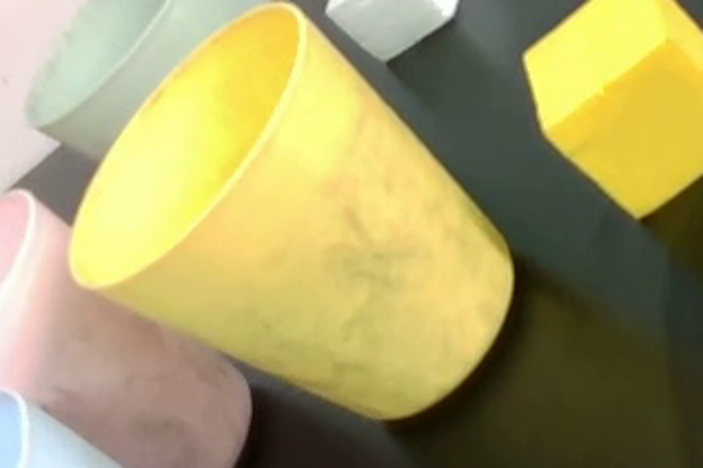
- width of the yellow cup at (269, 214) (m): 0.067
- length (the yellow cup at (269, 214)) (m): 0.104
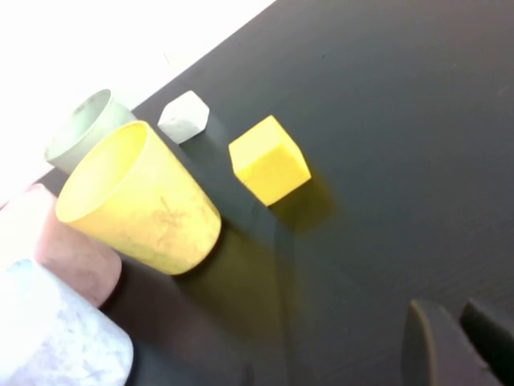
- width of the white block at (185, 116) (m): 0.048
